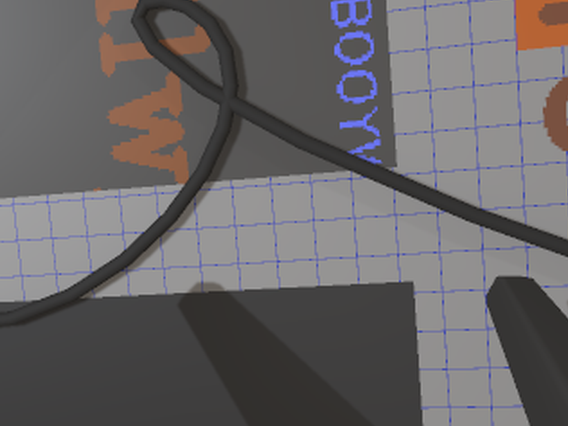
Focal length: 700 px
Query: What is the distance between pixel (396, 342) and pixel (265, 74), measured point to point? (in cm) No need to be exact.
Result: about 7 centimeters
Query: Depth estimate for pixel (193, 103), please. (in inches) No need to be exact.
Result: about 7 inches
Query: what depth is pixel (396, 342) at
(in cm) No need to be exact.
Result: about 18 centimeters
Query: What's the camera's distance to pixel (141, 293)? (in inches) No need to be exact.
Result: about 7 inches
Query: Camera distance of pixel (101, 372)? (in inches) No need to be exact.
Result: about 7 inches
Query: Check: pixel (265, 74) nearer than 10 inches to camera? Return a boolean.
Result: true
